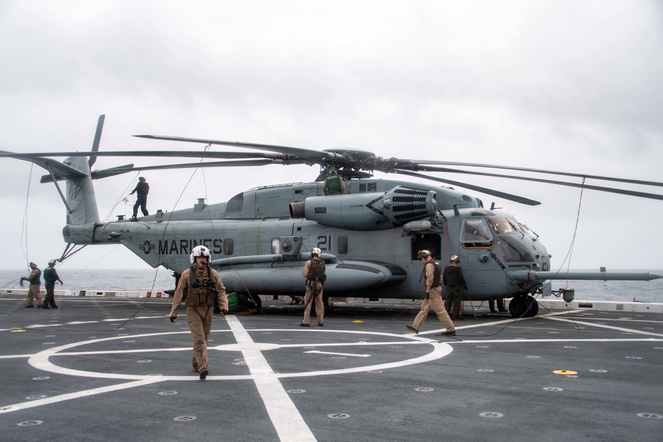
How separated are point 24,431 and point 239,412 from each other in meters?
2.09

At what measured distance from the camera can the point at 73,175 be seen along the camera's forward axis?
23.3m

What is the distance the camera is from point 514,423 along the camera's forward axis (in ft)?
18.3

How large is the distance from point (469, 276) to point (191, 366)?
10.1 meters

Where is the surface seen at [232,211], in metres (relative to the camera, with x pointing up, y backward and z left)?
(0.35, -21.00, 3.74)

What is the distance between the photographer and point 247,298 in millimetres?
19875

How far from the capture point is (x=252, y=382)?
761 centimetres

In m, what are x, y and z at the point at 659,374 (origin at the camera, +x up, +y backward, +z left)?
(-2.19, -7.96, -4.69)

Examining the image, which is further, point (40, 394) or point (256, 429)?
point (40, 394)

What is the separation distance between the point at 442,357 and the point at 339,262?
28.9 feet

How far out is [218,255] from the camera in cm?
2038

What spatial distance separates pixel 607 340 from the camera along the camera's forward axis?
38.0 ft

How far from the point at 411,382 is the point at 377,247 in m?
10.7

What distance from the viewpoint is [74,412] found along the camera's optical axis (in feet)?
20.0

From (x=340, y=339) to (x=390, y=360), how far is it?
2893 millimetres

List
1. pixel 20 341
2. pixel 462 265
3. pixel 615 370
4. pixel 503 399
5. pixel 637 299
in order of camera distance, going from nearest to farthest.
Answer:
pixel 503 399, pixel 615 370, pixel 20 341, pixel 462 265, pixel 637 299

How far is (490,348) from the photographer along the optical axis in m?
10.4

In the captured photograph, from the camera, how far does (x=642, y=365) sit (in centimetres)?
866

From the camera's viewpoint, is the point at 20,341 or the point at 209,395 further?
the point at 20,341

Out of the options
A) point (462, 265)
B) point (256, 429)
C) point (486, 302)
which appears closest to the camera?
point (256, 429)

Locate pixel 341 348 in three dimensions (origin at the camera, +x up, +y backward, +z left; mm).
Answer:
(-2446, -10688, -185)

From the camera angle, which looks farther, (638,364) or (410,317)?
(410,317)

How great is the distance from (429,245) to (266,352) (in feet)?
28.3
